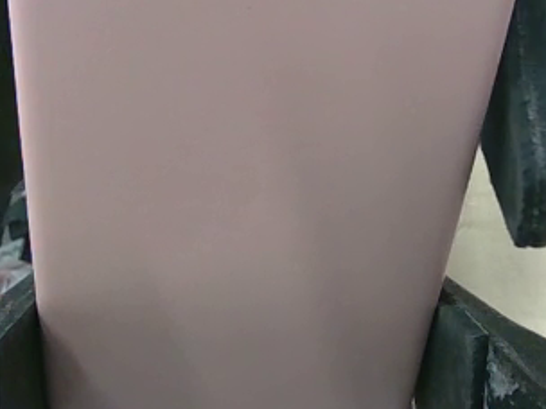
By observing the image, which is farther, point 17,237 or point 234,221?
point 17,237

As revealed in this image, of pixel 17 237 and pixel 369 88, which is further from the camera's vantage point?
pixel 17 237

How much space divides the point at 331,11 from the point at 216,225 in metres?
0.035

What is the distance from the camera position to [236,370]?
0.117 metres

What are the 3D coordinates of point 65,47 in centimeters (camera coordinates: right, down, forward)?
(-2.8, -2.1, 9.2)

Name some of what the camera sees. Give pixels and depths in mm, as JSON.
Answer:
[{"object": "case", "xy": [255, 122], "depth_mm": 99}]

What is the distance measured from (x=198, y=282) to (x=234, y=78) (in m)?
0.033

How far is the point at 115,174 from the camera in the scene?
10.1 cm

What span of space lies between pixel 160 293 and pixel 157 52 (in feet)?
0.125

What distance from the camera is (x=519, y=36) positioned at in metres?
0.108

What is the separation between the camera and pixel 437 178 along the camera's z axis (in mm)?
105

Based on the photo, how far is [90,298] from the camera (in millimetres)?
110

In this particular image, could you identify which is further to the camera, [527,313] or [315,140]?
[527,313]

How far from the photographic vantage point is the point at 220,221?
105 millimetres

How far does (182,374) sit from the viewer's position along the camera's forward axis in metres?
0.117

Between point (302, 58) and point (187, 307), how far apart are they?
0.043 metres

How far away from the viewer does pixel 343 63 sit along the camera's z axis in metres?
0.096

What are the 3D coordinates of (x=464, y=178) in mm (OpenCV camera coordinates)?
(28, -4, 107)
